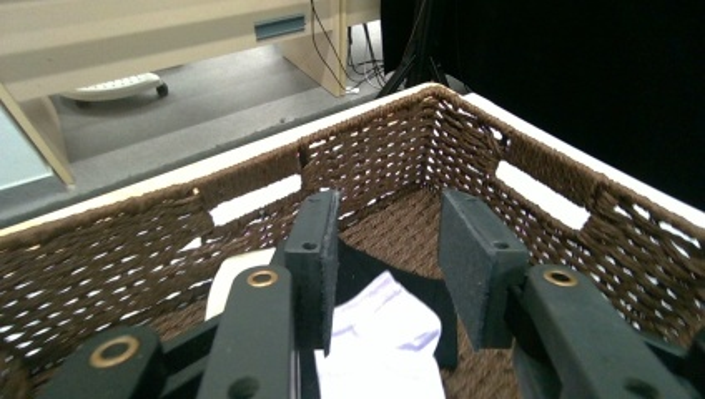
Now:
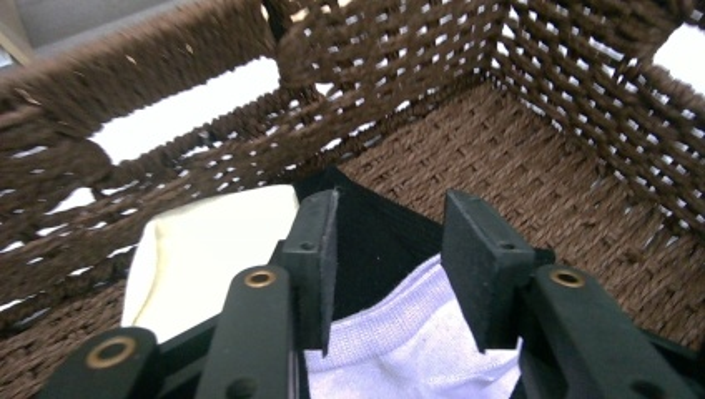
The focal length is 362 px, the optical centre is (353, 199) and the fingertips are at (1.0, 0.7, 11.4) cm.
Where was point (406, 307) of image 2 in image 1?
[368, 299]
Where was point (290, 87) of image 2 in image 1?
[306, 189]
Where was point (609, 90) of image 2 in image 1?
[482, 191]
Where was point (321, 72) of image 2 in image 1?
[323, 181]
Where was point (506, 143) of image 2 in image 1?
[435, 223]
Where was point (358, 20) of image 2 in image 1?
[343, 156]
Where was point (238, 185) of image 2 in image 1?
[272, 245]
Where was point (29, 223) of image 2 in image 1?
[169, 255]
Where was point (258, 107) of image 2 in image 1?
[289, 199]
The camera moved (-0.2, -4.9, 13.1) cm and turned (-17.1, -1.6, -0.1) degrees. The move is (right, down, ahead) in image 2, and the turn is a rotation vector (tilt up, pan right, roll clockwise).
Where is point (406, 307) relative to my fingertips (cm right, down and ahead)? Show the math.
Match in image 1: (368, 299)
Lens distortion: small
Without the rotation = (368, 299) rotated by (17.1, 1.6, 0.1) degrees = (377, 189)
Parallax in y = 189 - 307 = -118 px
Pixels from centre = 189 - 199 = -10 px
Depth = (focal length * move down - pixels from centre * move ahead) / parallax = (362 * (-4.9) - (-10) * 13.1) / (-118) = (-1773.8 - (-131)) / (-118) = -1642.8 / (-118) = 13.9 cm
Right of the camera = (x - centre x) * depth / focal length = (406 - 353) * 13.9 / 362 = 2.0 cm
Down from the camera = (y - centre y) * depth / focal length = (307 - 199) * 13.9 / 362 = 4.1 cm
From the fingertips = (right, down, depth) - fingertips = (2.0, 4.1, 13.9) - (1.0, 0.7, 11.4) = (1.0, 3.4, 2.5) cm
Between the fingers? no
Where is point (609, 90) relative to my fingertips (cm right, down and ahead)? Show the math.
Match in image 1: (482, 191)
Lens distortion: small
Without the rotation = (482, 191) rotated by (17.1, 1.6, 0.1) degrees = (501, 78)
Parallax in x = 501 - 609 = -108 px
Pixels from centre = 501 - 353 = 148 px
Depth = (focal length * move right - pixels from centre * move ahead) / parallax = (362 * (-0.2) - 148 * 13.1) / (-108) = (-72.4 - 1938.8) / (-108) = -2011.2 / (-108) = 18.6 cm
Right of the camera ~ 13.3 cm
Down from the camera ~ -5.7 cm
From the fingertips = (right, down, depth) - fingertips = (13.3, -5.7, 18.6) - (1.0, 0.7, 11.4) = (12.3, -6.4, 7.2) cm
Between the fingers? no
